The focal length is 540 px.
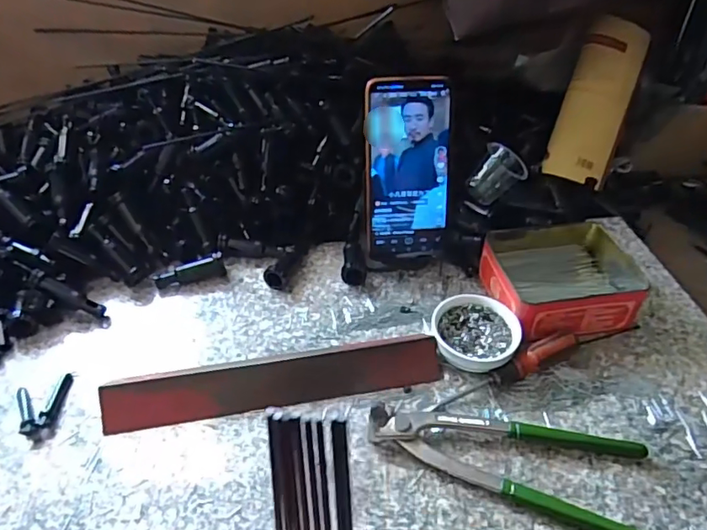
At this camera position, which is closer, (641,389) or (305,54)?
(641,389)

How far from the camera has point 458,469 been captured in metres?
0.390

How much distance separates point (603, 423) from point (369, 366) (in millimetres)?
186

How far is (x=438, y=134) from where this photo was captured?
49.6 cm

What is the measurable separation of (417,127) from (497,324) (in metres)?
0.190

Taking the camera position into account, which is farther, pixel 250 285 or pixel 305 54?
pixel 305 54

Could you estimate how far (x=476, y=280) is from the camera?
53.9 centimetres

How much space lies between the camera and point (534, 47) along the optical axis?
67.8cm

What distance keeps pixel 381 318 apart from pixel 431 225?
0.104 metres

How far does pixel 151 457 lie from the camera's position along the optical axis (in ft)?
1.295

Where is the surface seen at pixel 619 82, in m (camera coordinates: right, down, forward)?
(0.320, -0.221, 0.657)

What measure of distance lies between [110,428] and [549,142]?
57.2cm

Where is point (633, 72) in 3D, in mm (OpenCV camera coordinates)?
(341, -234, 664)

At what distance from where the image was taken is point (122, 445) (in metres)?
0.402

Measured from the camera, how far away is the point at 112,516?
36.2cm

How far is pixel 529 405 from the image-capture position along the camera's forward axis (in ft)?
1.420

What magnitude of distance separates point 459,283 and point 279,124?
259 mm

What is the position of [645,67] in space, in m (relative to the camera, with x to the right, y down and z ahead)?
(0.362, -0.245, 0.676)

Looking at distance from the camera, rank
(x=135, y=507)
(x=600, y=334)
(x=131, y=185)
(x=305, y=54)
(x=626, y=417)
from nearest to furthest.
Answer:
(x=135, y=507), (x=626, y=417), (x=600, y=334), (x=131, y=185), (x=305, y=54)

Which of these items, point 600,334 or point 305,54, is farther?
point 305,54

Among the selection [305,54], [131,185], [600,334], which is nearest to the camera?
[600,334]

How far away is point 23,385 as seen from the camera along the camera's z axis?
44.0 cm

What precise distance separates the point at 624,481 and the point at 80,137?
59.8 cm
